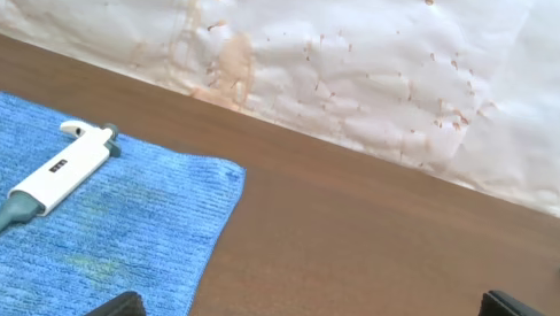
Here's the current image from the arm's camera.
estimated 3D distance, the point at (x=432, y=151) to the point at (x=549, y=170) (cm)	20.9
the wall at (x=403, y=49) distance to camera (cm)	55.5
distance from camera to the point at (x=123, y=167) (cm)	39.9
